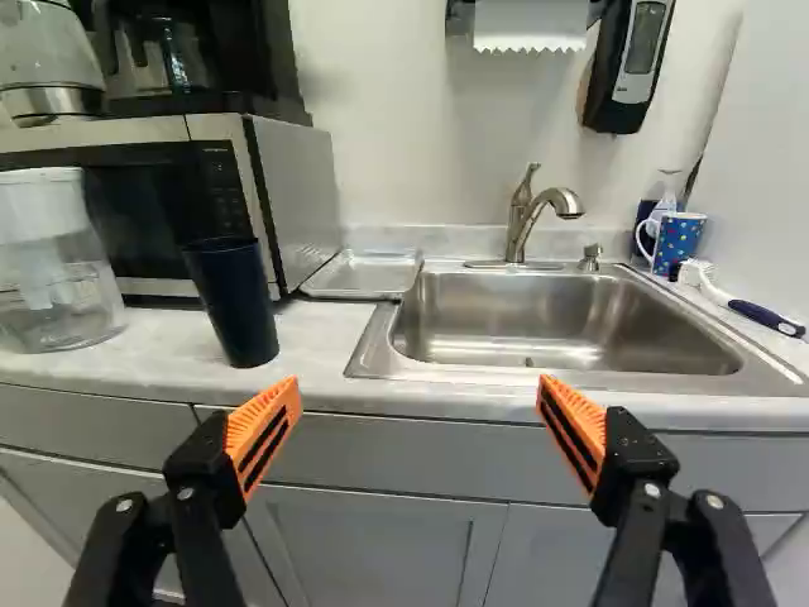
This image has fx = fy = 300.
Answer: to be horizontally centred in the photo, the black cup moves right.
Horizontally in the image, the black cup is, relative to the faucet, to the left.
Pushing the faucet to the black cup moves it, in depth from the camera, closer
